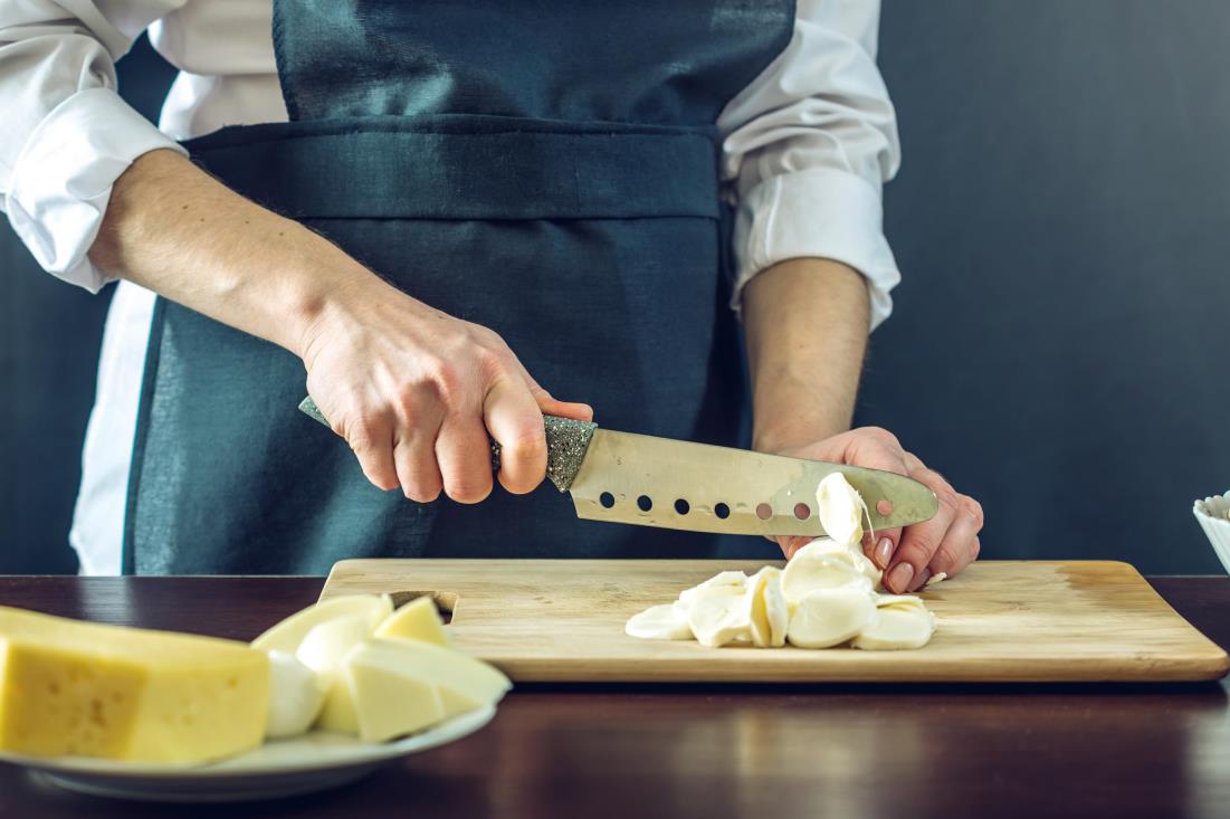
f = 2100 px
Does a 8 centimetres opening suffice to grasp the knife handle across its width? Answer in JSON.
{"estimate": true}
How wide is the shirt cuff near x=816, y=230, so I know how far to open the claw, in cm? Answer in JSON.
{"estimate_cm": 9.9}
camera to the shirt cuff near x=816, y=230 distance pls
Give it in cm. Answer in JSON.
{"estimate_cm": 121.2}
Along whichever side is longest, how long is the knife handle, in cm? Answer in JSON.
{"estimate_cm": 13.5}
